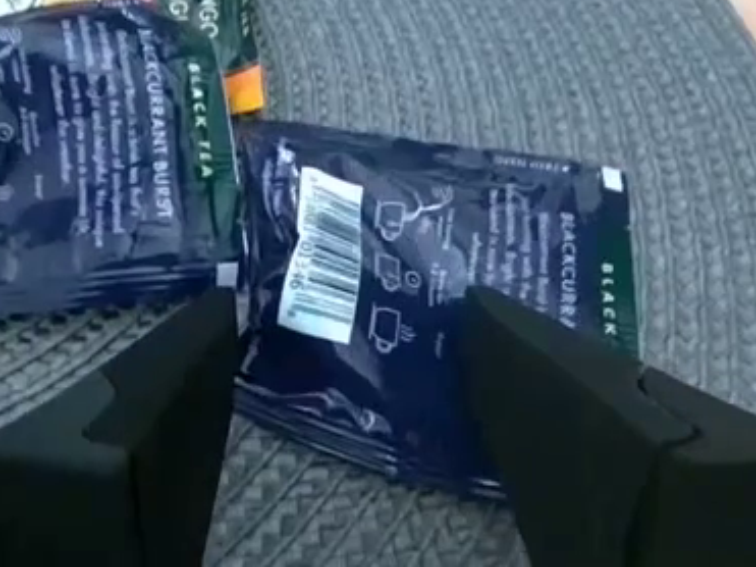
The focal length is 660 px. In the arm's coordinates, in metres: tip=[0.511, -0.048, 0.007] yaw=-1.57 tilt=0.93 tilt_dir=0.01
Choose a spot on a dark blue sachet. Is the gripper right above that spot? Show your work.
Dark blue sachet: pixel (428, 292)
Going straight down, the gripper lands at: (353, 320)
Error right in the image ≈ 0.013 m
Error up in the image ≈ 0.004 m
Image right, in the arm's axes = (cos(yaw), sin(yaw)) = (cos(-1.57), sin(-1.57)) = (0.001, -1.000)
Image up, in the arm's axes = (-sin(yaw), cos(yaw)) = (1.000, 0.001)
Move = error right × image right + error up × image up = 0.013 × (0.001, -1.000) + 0.004 × (1.000, 0.001) = (0.004, -0.013) m
Target = tip + move = (0.511, -0.048) + (0.004, -0.013) = (0.515, -0.061) m
Distance to move = √(0.004² + (-0.013)²) = 0.014 m
Lined up (within 0.02 m)? 0.014 < 0.02, so yes
